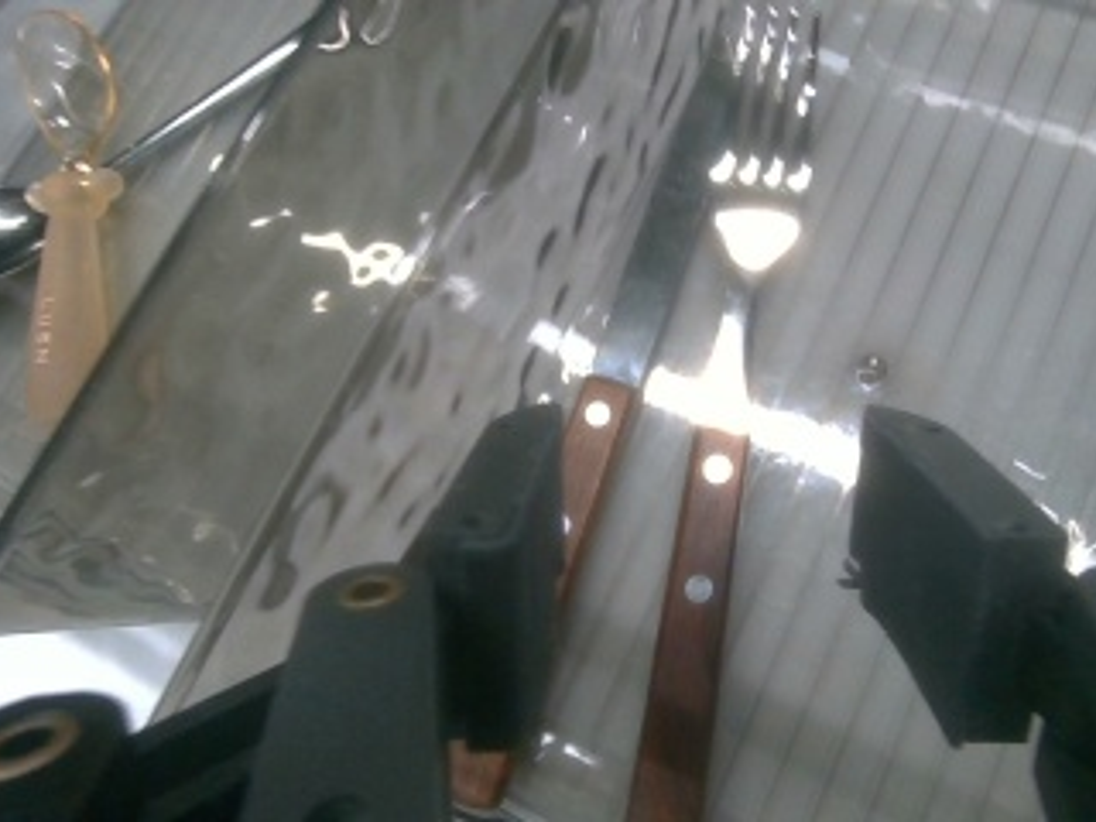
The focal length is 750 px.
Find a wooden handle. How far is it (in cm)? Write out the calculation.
Location: (673, 765)
Opposite edges: (662, 623), (723, 632)
Span in pixels = √((723 - 662)² + (632 - 623)²) = 62 px
True span ≈ 1.4 cm
Depth = focal length × true span / span in pixels = 750 × 1.4 / 62 = 16.9 cm
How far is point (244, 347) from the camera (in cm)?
15.0
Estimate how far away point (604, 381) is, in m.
0.188
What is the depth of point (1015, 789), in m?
0.157
